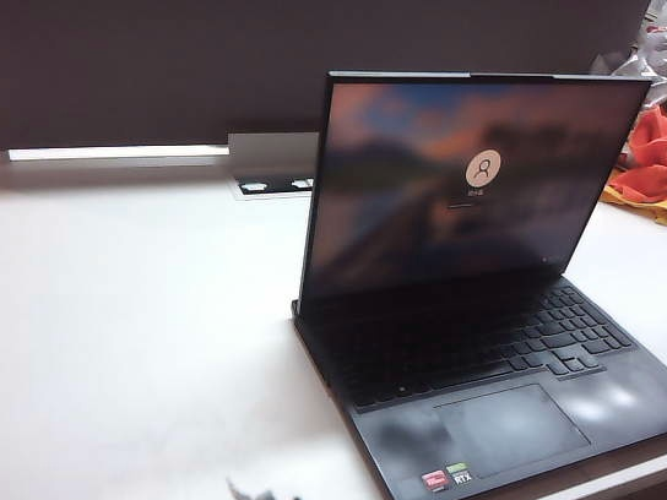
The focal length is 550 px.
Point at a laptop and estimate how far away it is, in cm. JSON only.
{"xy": [477, 374], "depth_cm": 54.3}
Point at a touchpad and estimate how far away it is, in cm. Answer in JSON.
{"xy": [504, 429], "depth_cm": 49.2}
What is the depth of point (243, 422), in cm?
48.5
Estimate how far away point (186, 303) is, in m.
0.603
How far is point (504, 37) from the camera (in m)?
0.952
